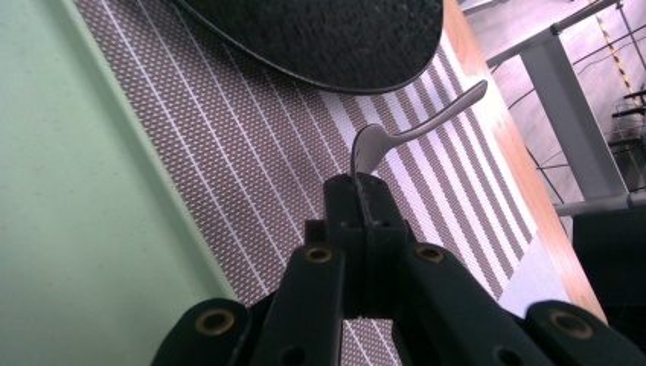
How far does the camera sit from the metal spoon at (x=412, y=130)? Measure in metres. Answer: about 0.194 meters
depth from camera for pixel (x=639, y=121)
Measure in metres. Answer: about 2.627 meters
For the log: distance between pixel (x=168, y=313) and pixel (x=293, y=307)? Measure in metres. Answer: about 0.069 meters
How far off is pixel (x=168, y=313) from whoever took this picture? Measure in metres. Answer: about 0.106 meters
Along the viewing direction, how far away is pixel (x=427, y=124)? Measure in metres. Answer: about 0.202 meters
Tell me how far into the scene pixel (x=421, y=182) sits, measured from the camera. Measure in metres. Answer: about 0.198 meters
what is distance of pixel (x=206, y=43) to the camera
Measure in metres. Answer: about 0.138 meters
Which is the far one, pixel (x=293, y=307) or pixel (x=459, y=226)? Answer: pixel (x=459, y=226)
